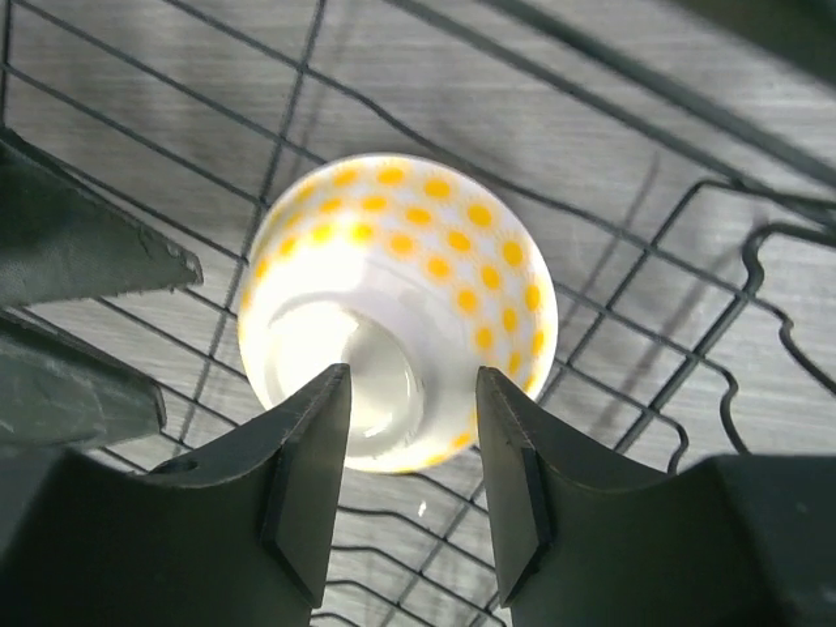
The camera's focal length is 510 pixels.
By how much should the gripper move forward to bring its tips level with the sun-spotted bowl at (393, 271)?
The sun-spotted bowl at (393, 271) is 0.7 inches ahead.
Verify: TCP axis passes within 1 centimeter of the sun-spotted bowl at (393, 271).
no
